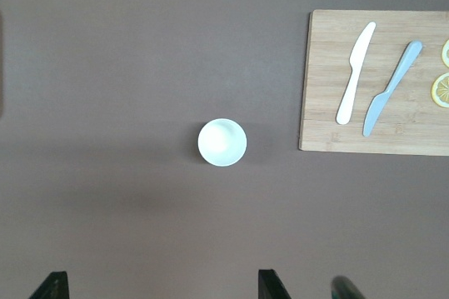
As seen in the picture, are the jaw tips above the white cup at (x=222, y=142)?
No
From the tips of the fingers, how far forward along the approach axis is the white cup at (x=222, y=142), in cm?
42.3 centimeters
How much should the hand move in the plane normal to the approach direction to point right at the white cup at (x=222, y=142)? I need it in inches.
Right 3.3 inches, then up 1.6 inches
